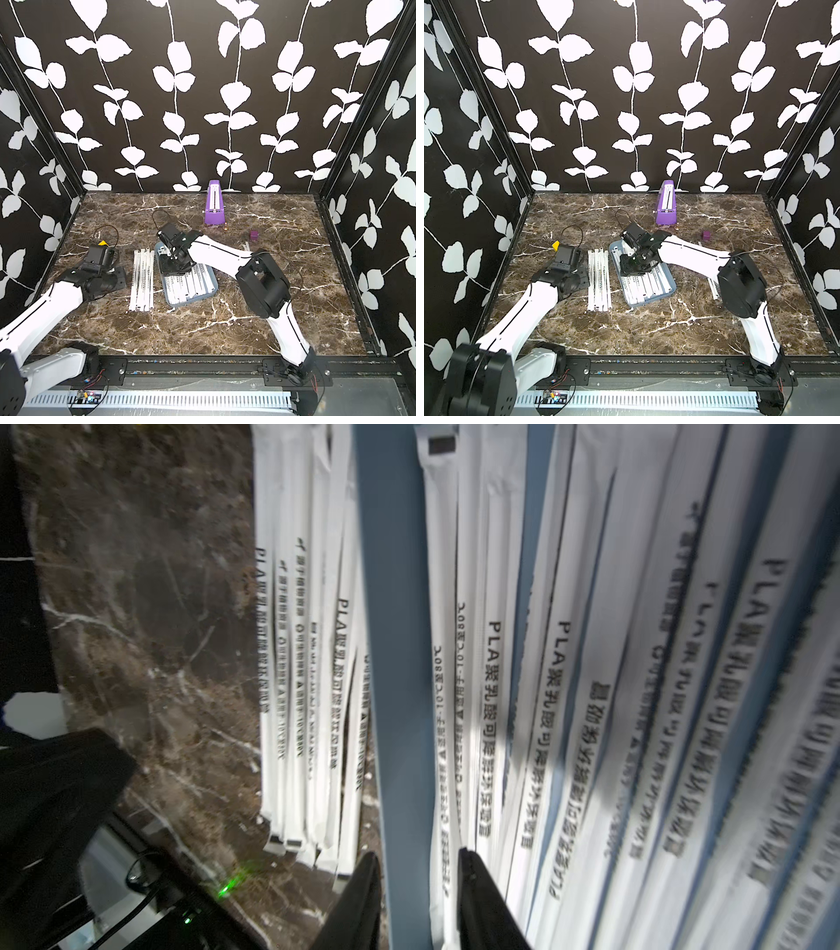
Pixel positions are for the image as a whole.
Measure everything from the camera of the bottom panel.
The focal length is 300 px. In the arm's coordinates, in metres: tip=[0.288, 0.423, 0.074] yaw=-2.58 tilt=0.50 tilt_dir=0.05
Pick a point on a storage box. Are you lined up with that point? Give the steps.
Storage box: at (395, 651)
Where the gripper would land: (458, 795)
Gap right in the picture: about -0.018 m
Gap up in the picture: about 0.061 m
Picture right, in the arm's axes = (cos(yaw), sin(yaw)) = (cos(-2.58), sin(-2.58)) = (-0.846, -0.533)
Picture up, in the arm's axes = (-sin(yaw), cos(yaw)) = (0.533, -0.846)
Move = gap right * picture right + gap up * picture up = -0.018 * (-0.846, -0.533) + 0.061 * (0.533, -0.846) = (0.048, -0.042) m
Goal = tip + move = (0.288, 0.423) + (0.048, -0.042) = (0.336, 0.381) m
Distance to move = sqrt(0.048^2 + (-0.042)^2) = 0.064 m
Lined up (within 0.02 m)? 0.064 >= 0.02, so no
